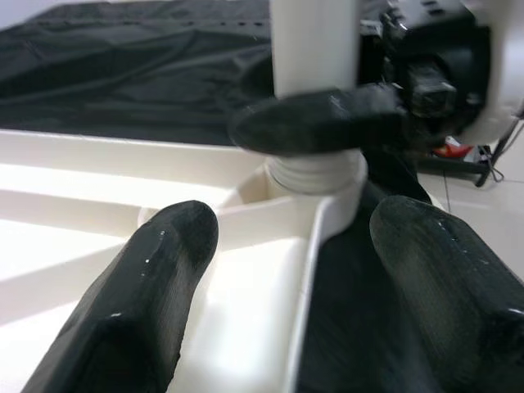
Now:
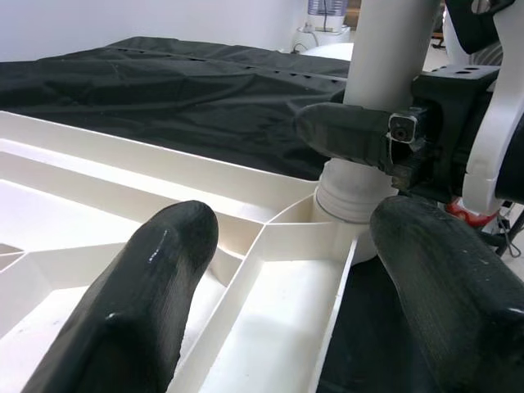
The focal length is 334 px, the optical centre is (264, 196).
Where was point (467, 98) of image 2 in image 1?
moved
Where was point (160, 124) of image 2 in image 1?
[94, 107]
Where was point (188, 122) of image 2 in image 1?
[126, 99]
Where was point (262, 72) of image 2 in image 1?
[206, 26]
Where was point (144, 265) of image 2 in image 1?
on the gripper
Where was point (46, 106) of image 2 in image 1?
out of view
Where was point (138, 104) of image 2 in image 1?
[66, 87]
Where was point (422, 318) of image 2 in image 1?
on the gripper
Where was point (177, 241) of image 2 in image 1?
on the gripper
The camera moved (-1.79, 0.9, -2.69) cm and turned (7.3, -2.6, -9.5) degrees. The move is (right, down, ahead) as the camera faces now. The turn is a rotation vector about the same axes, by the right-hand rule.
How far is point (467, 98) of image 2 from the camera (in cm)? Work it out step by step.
Same point in image 1: it moved, so can't triangulate
Depth by eye ~ 12.6 cm
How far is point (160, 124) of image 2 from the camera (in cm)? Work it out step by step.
Same point in image 1: (94, 107)
Lens distortion: small
With the camera's turn undone = (94, 107) rotated by (-7.3, 2.6, 9.5) degrees = (130, 128)
Disparity in x = 130 - 160 = -30 px
Pixels from centre = 130 - 264 = -134 px
Depth = (focal length * move right - pixels from centre * move ahead) / disparity = (334 * (-1.79) - (-134) * (-2.69)) / (-30) = (-597.86 - 360.46) / (-30) = -958.32 / (-30) = 31.9 cm
